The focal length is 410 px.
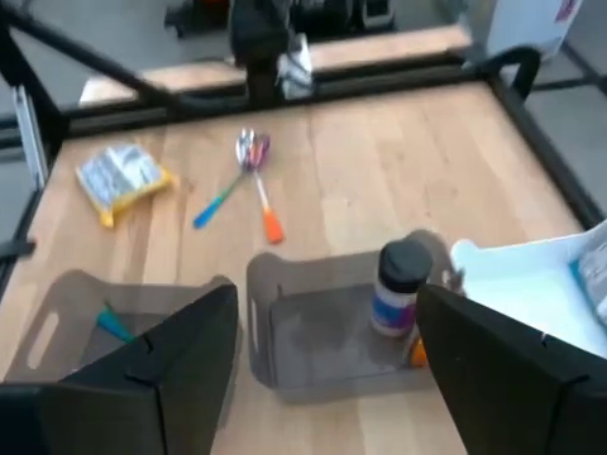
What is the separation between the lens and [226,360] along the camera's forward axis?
93mm

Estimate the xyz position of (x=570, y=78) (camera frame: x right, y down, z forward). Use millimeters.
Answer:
(1343, -747, 2101)

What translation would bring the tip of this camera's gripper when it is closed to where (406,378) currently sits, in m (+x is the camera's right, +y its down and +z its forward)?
(0.087, 0.117, 0.261)

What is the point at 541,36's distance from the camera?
2.001m

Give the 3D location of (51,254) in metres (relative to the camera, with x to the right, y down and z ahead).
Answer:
(-0.346, 0.037, 0.541)

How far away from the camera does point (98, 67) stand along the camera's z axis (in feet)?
1.965

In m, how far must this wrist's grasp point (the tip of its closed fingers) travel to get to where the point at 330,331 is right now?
0.348

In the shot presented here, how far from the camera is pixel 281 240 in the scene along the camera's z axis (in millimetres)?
524

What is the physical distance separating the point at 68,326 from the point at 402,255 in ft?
1.174

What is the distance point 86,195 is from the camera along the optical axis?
606 millimetres

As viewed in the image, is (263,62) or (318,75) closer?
(263,62)

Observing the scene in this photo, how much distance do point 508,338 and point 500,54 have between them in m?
0.720

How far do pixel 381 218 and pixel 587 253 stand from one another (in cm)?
22.3

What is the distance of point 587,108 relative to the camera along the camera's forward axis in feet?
6.402

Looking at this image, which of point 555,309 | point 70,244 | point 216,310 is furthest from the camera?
point 70,244

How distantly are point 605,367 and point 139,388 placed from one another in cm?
6.9

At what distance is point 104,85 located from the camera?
2.553 ft

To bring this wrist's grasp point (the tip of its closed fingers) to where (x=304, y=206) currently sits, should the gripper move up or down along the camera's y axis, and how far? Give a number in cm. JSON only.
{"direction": "up", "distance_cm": 4.7}

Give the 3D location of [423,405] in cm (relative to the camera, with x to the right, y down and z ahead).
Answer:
(11.3, 16.9, 39.1)

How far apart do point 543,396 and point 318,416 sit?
1.195 feet

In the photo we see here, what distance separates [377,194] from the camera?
1.841 feet

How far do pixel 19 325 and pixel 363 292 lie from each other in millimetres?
415

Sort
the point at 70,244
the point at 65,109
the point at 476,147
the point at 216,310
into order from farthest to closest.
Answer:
the point at 65,109
the point at 476,147
the point at 70,244
the point at 216,310

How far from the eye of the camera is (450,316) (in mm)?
89

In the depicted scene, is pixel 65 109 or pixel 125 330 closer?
pixel 125 330

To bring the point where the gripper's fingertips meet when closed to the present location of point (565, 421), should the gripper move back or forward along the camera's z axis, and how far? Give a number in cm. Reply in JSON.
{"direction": "back", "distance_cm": 5.1}
